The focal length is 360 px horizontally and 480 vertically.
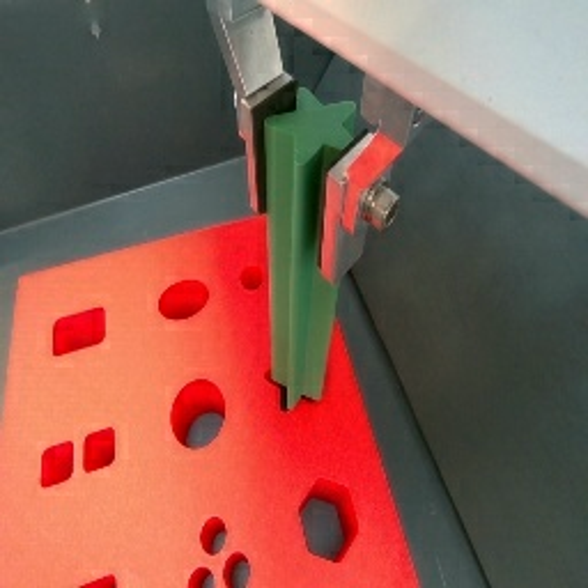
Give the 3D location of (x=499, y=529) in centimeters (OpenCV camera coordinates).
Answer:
(14.2, 11.9, 23.8)

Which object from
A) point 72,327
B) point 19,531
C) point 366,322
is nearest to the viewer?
point 19,531

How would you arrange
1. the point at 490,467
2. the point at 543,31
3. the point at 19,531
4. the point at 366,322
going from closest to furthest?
1. the point at 543,31
2. the point at 19,531
3. the point at 490,467
4. the point at 366,322

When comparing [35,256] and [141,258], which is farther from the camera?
[35,256]

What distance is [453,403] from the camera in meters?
0.267

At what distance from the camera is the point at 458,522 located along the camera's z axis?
0.260m

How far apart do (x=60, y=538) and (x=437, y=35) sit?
0.251m

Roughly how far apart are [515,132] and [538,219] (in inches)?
8.75

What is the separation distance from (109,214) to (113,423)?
7.74 inches

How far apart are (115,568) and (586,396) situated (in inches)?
11.25

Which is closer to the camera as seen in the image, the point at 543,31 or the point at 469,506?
the point at 543,31

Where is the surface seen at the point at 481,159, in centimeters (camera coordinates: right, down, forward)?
(14.9, -7.7, 27.3)

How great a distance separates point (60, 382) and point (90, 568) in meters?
0.093

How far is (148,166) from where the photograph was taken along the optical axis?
0.375 metres

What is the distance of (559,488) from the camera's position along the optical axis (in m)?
0.219

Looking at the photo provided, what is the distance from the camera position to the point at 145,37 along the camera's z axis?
31.8cm

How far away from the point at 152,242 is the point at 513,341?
27.5cm

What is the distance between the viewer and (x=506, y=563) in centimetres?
23.3

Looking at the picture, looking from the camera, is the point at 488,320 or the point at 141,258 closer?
the point at 488,320

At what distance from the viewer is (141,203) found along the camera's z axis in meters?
0.373

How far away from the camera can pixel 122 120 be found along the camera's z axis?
1.129ft

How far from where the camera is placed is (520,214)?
9.86 inches

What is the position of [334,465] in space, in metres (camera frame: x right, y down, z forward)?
(0.029, 0.081, 0.225)
